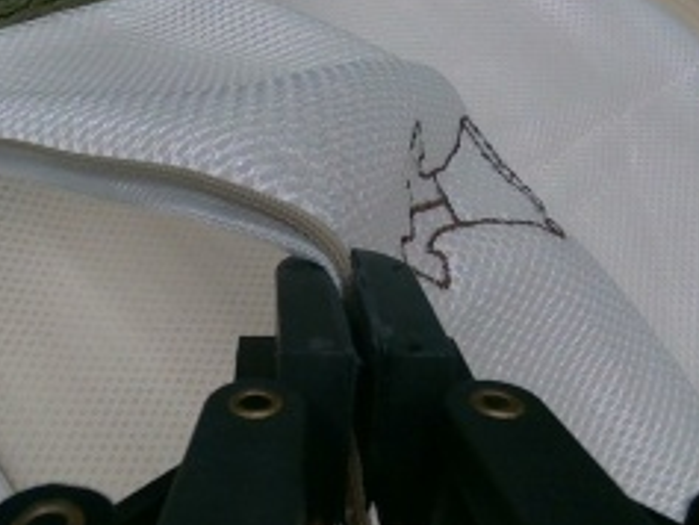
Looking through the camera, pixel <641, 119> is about 0.336 meters away.
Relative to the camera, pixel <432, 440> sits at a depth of 0.080 meters.
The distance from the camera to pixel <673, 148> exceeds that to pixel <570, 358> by 0.122 meters.
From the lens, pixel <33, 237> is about 0.233 meters away.
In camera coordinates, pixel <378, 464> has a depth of 0.080 meters.
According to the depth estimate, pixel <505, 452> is 0.066 meters from the camera.
